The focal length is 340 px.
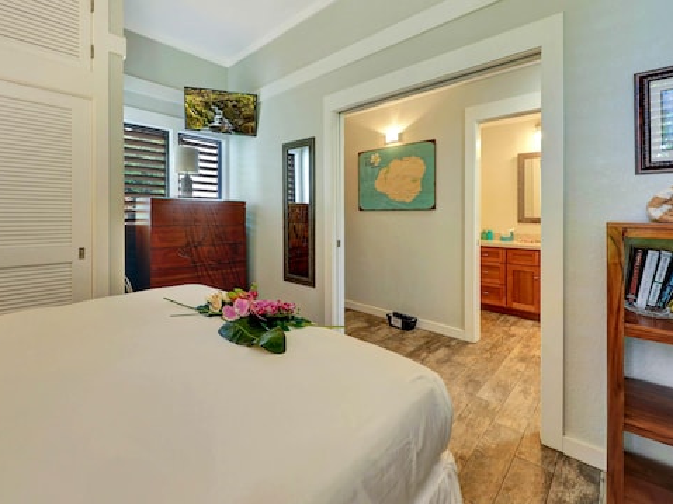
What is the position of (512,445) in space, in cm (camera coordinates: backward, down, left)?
(-175, 98, -89)

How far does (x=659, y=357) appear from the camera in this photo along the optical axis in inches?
57.5

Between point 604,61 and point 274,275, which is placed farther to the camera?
point 274,275

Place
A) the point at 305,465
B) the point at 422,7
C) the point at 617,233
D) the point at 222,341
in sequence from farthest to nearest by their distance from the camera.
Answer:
the point at 422,7 > the point at 617,233 > the point at 222,341 > the point at 305,465

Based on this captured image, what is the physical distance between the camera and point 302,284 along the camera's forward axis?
310 cm

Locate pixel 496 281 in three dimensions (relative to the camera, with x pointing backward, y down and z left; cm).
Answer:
(-415, 36, -191)

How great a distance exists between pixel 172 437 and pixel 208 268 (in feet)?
8.60

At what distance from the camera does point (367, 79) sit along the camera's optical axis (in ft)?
8.14

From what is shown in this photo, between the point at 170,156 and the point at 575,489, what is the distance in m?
3.74

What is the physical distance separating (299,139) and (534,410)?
264 cm

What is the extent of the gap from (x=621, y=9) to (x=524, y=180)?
3065mm

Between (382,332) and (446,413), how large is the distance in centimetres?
267

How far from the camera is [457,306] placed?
3327 millimetres

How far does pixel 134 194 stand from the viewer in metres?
3.07

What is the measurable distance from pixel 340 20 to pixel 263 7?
0.69 meters

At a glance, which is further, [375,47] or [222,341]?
[375,47]

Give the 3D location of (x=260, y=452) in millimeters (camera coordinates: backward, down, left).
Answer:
(-578, 341, 130)

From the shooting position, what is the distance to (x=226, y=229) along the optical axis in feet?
10.5

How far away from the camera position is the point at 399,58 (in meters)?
2.28

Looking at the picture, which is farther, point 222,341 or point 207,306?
point 207,306

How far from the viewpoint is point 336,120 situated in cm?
276

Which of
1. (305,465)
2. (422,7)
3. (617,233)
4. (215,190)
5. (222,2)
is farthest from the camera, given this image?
(215,190)

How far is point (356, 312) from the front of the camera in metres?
4.25
